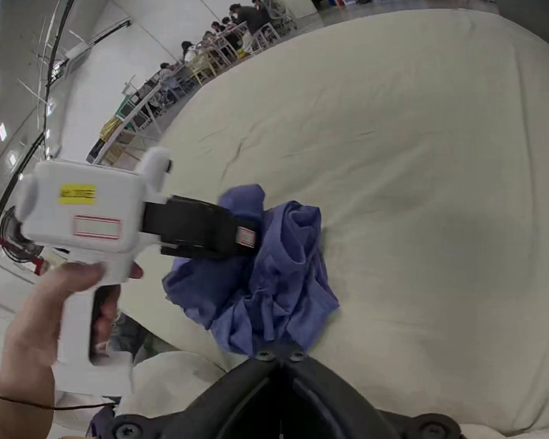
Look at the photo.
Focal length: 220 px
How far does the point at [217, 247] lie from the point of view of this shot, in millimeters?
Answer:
208
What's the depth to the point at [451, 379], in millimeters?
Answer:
118
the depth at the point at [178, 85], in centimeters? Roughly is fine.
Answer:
499
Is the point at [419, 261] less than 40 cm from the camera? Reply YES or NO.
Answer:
YES.
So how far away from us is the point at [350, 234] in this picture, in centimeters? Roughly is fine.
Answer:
25
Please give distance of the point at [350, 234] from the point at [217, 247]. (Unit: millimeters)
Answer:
150
